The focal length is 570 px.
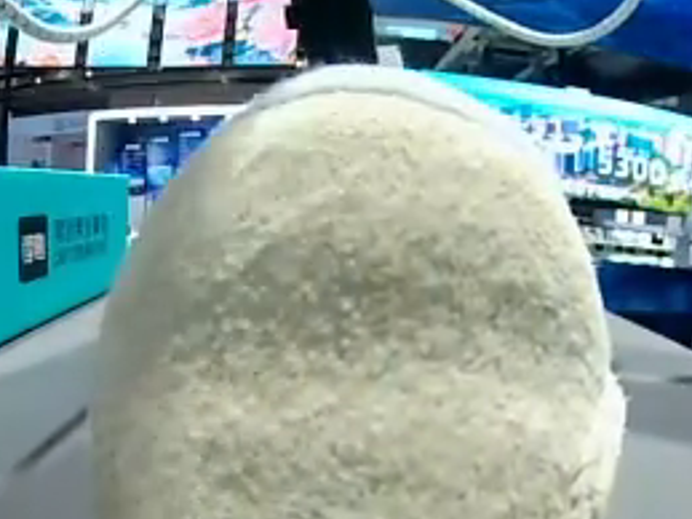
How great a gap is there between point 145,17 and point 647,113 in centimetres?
422.5

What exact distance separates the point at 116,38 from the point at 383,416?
543.9cm

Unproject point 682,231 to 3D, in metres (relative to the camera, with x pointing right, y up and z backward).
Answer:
(1.613, 0.189, -2.398)

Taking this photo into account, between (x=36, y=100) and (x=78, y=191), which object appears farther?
(x=36, y=100)

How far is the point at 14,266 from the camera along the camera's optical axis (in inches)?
16.03

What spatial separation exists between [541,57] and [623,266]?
1312 mm

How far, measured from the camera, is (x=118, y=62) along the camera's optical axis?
15.252ft

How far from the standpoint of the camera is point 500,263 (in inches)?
2.40

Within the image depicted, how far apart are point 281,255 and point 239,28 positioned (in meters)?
5.21

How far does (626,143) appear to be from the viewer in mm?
2392

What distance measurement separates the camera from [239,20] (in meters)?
4.73

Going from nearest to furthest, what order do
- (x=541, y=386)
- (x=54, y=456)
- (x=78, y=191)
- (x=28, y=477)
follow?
1. (x=541, y=386)
2. (x=28, y=477)
3. (x=54, y=456)
4. (x=78, y=191)

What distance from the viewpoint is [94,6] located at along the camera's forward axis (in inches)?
176.09

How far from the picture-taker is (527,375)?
5.8cm

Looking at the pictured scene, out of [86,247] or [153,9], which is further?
[153,9]

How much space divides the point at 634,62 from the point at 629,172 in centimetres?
78.7

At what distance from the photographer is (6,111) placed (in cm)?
449.2

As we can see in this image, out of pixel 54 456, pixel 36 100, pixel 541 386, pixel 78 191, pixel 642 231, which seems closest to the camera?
pixel 541 386

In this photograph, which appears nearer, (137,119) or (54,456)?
(54,456)

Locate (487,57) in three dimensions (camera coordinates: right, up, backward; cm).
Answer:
(79.8, 120.4, -310.5)

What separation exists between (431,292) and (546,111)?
261.0 centimetres

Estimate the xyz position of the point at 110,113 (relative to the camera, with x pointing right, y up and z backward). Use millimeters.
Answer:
(-2104, 1362, -4685)

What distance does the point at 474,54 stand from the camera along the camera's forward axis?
3.05 m
